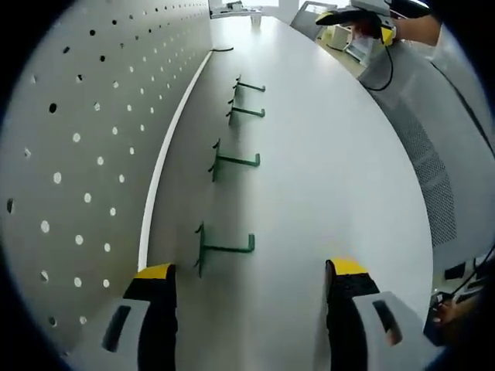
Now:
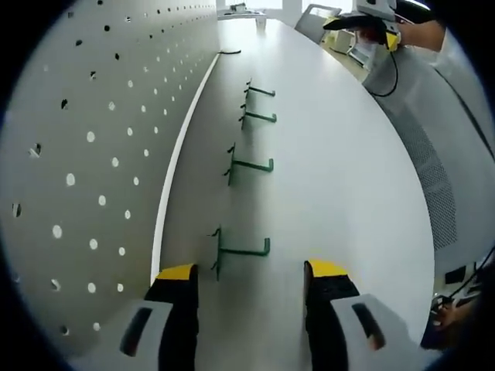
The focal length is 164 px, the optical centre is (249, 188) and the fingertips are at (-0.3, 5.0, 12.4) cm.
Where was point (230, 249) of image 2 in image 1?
[213, 246]
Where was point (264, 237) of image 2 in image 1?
[249, 233]
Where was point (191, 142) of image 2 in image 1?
[179, 140]
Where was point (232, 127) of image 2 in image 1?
[220, 123]
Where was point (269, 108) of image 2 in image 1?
[258, 103]
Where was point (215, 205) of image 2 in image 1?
[199, 202]
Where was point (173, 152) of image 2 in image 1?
[161, 150]
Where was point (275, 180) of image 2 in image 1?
[262, 175]
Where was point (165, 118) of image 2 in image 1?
[152, 116]
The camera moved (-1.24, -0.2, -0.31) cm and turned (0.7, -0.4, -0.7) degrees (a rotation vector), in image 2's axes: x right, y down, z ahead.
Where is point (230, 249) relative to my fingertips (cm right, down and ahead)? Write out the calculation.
Same point in image 1: (213, 246)
Lens distortion: small
Corrected for the turn = (213, 246) rotated by (-0.7, 0.4, 0.7) degrees = (213, 248)
Shift in x = 213 - 230 = -17 px
Pixels from centre = 213 - 249 = -36 px
Depth = (focal length × move right - pixels from centre × move ahead) / shift = (164 × (-1.24) - (-36) × (-0.31)) / (-17) = (-203.36 - 11.16) / (-17) = -214.52 / (-17) = 12.6 cm
Right of the camera ≈ -1.5 cm
Down from the camera ≈ 4.9 cm
From the fingertips = (right, down, depth) - fingertips = (-1.5, 4.9, 12.6) - (-0.3, 5.0, 12.4) = (-1.2, -0.1, 0.2) cm
Would the fingertips close on that exact spot? yes
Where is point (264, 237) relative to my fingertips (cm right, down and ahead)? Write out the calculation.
Same point in image 1: (249, 233)
Lens distortion: too large to triangulate
Depth ≈ 13.2 cm
Right of the camera ≈ 1.3 cm
Down from the camera ≈ 4.1 cm
From the fingertips = (right, down, depth) - fingertips = (1.3, 4.1, 13.2) - (-0.3, 5.0, 12.4) = (1.6, -0.9, 0.8) cm
Would the fingertips close on that exact spot? maybe
